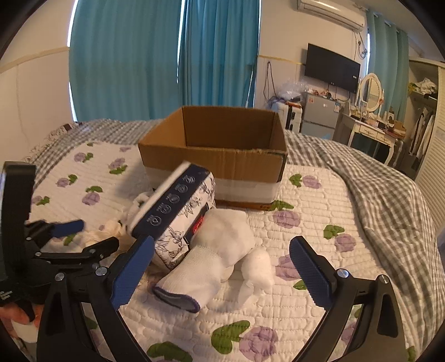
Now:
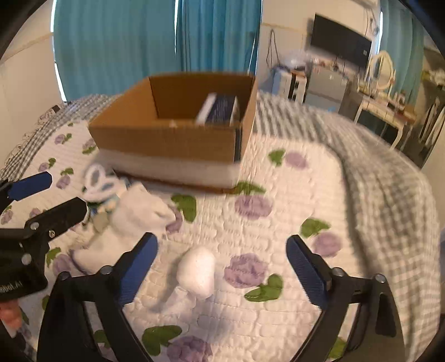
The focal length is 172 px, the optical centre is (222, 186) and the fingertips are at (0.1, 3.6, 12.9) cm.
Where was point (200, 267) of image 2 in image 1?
[264, 262]
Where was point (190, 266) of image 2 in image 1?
[256, 262]
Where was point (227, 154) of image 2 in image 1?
[273, 175]
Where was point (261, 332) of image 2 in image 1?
[312, 313]
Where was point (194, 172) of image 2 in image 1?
[241, 191]
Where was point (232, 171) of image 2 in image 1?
[273, 190]
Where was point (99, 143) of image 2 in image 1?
[146, 162]
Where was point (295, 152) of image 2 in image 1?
[309, 175]
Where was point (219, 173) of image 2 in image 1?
[263, 191]
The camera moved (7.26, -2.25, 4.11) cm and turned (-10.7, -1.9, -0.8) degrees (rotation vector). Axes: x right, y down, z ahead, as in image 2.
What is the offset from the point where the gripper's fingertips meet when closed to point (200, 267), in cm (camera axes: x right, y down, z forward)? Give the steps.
Same point in image 1: (264, 262)
Lens distortion: too large to triangulate
Estimated depth ≈ 14.8 cm
Right of the camera ≈ -2.0 cm
Down from the camera ≈ 7.6 cm
From the fingertips = (right, down, depth) - fingertips = (-2.0, 7.6, 14.8) - (0.1, 3.6, 12.9) = (-2.1, 4.0, 1.9) cm
Would the fingertips close on that exact spot? no
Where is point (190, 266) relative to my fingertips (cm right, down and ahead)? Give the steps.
Same point in image 1: (256, 262)
Lens distortion: too large to triangulate
Estimated depth ≈ 14.6 cm
Right of the camera ≈ -3.0 cm
Down from the camera ≈ 7.4 cm
From the fingertips = (right, down, depth) - fingertips = (-3.0, 7.4, 14.6) - (0.1, 3.6, 12.9) = (-3.1, 3.8, 1.7) cm
Would the fingertips close on that exact spot? no
